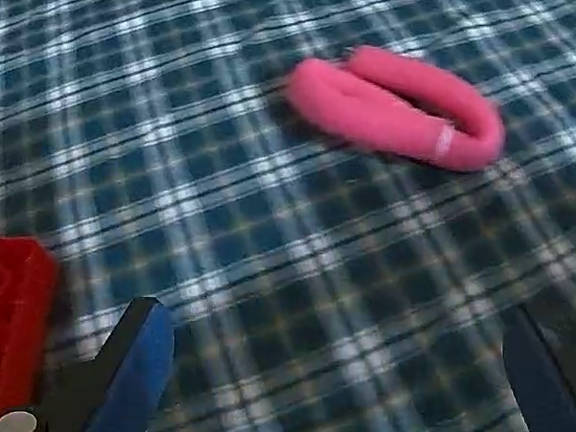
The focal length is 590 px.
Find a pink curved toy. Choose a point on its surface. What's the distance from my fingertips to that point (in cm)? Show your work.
Where the fingertips would meet: at (333, 304), depth ≈ 13.1 cm
Pink curved toy: at (351, 101), depth ≈ 20.8 cm
Ahead = object depth − fingertip depth = 20.8 − 13.1 = 7.7 cm
Right of the fingertips ≈ 0.6 cm
Down from the fingertips ≈ -5.2 cm
Total distance = √(ahead² + right² + down²) = √(7.7² + 0.6² + (-5.2)²) = 9.3 cm
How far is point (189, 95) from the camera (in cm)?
24.5
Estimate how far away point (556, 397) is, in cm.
8.6
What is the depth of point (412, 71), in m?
0.228
